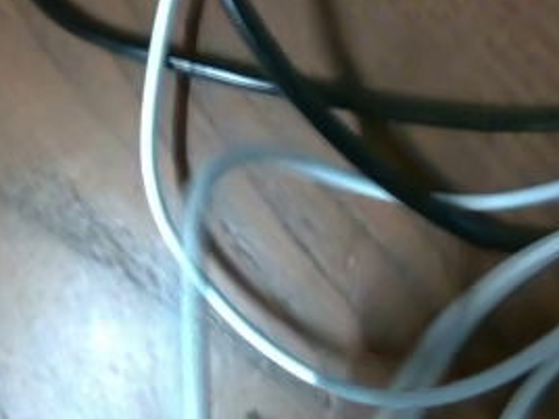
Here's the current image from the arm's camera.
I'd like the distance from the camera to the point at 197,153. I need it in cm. 13.7
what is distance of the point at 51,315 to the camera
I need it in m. 0.144
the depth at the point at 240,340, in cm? 13.5
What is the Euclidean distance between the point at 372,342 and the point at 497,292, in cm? 2.4
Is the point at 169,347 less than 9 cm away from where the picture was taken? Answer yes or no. No
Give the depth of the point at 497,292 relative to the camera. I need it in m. 0.126
